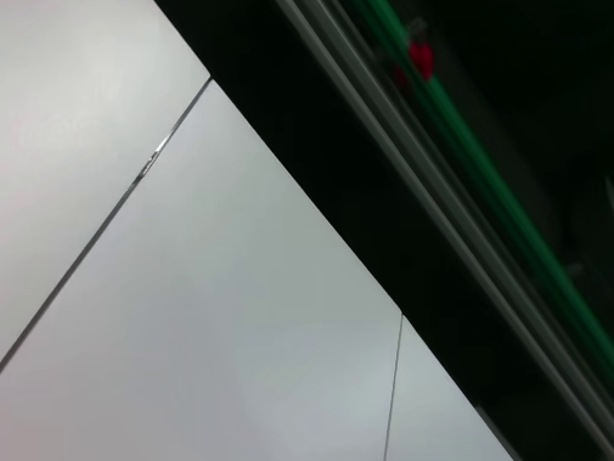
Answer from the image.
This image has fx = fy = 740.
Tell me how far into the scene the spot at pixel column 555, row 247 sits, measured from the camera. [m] ~2.542 meters
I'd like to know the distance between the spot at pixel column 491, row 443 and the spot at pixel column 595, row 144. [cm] ~179.0 centimeters
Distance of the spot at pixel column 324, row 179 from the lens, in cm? ~255.1 centimeters
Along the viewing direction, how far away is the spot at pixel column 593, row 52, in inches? ~94.6 inches
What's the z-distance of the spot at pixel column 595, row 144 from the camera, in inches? ~102.0 inches
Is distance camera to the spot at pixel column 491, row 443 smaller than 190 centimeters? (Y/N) Y
